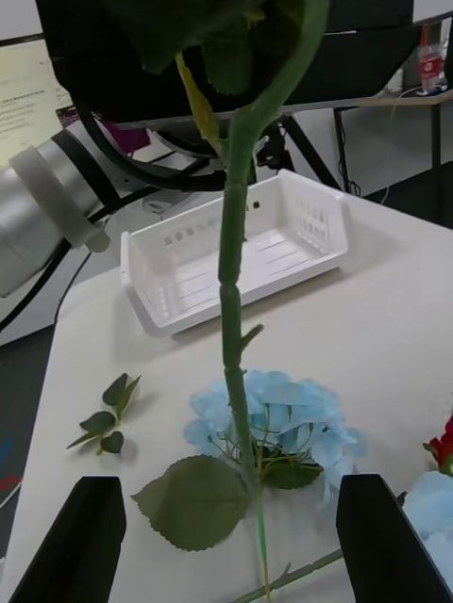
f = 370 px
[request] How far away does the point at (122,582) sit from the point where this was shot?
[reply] About 318 mm
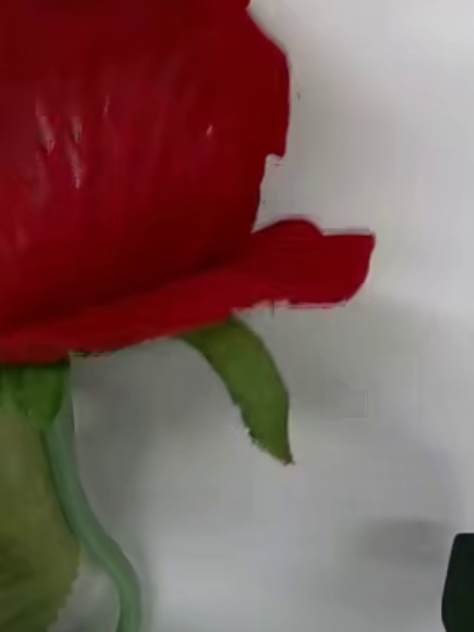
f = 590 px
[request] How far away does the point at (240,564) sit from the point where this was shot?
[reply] About 117 mm
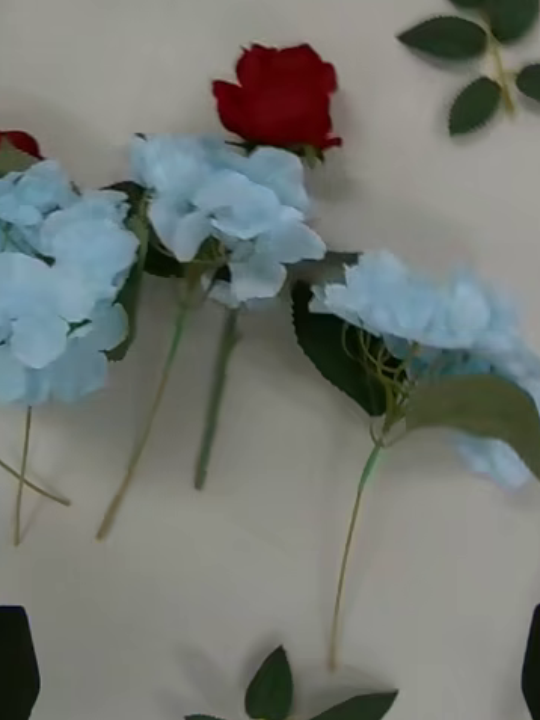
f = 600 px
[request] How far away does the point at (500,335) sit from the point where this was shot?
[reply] About 312 mm
